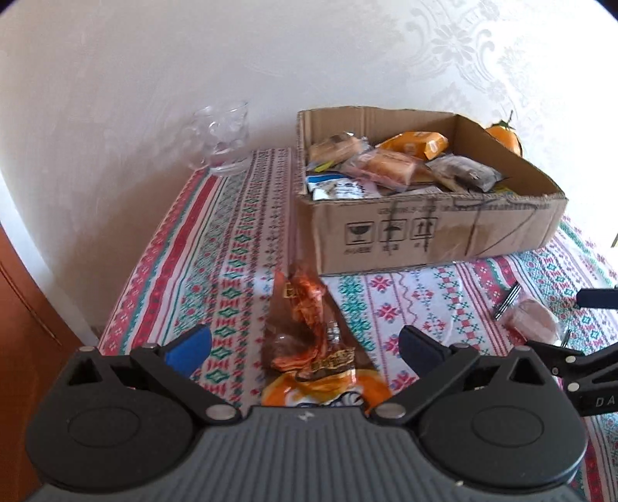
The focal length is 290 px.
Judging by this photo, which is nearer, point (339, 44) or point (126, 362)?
point (126, 362)

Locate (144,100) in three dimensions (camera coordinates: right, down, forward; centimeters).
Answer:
(-26.6, -26.1, 36.6)

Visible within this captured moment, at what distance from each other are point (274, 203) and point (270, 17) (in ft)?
0.944

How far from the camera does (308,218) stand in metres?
0.190

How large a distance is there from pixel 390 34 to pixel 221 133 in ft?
0.979

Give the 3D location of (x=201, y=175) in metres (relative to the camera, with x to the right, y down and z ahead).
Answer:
(-0.157, -0.126, 0.401)

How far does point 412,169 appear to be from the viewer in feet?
0.955

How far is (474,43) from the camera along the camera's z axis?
1.038 ft

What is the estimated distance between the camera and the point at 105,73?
0.318 meters

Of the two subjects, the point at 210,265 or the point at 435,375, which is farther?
the point at 210,265

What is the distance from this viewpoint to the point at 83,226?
1.655ft

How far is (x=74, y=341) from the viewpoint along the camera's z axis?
0.630 meters

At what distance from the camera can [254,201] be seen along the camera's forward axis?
325 mm

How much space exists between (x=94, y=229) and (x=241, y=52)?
47.8cm

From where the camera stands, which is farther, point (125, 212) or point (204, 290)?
point (125, 212)

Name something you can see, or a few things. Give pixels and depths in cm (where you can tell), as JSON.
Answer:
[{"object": "tablecloth", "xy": [216, 247], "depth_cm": 26.4}, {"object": "glass jug", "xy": [222, 137]}, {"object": "orange snack bag", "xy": [313, 344], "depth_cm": 14.0}]

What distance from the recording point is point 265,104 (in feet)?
1.304

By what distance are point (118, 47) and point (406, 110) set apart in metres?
0.474
